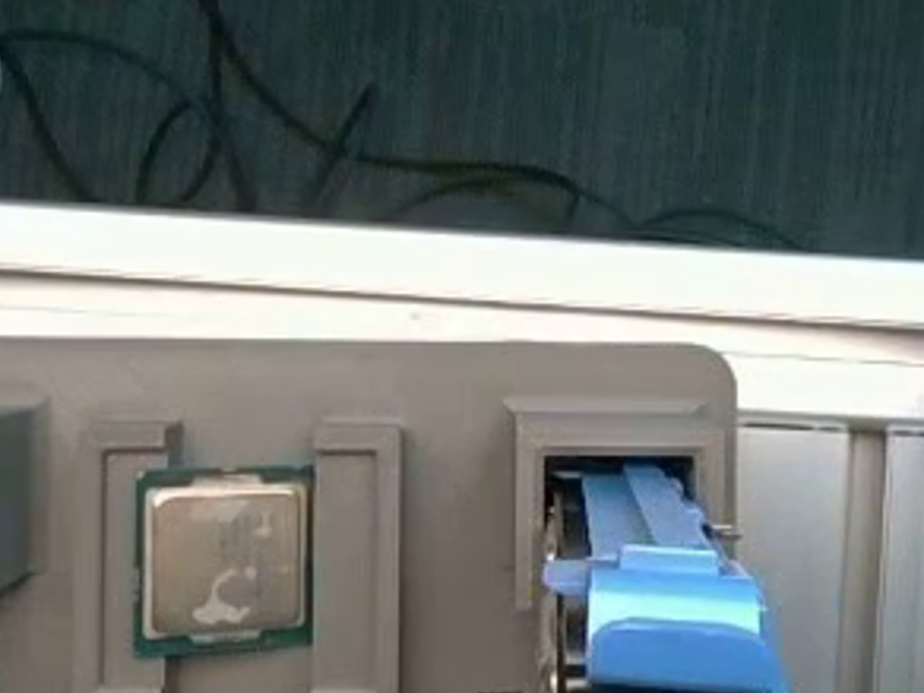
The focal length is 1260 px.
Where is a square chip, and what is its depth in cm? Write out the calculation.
Position in the image: (223, 536)
Edge pixels: (223, 473), (223, 647)
Apparent span = 647 - 473 = 174 px
True span ≈ 3.6 cm
Depth = focal length × true span / apparent span = 1260 × 3.6 / 174 = 26.1 cm
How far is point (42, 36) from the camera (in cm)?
110.6
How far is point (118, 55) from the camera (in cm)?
110.8
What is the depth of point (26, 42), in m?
1.105
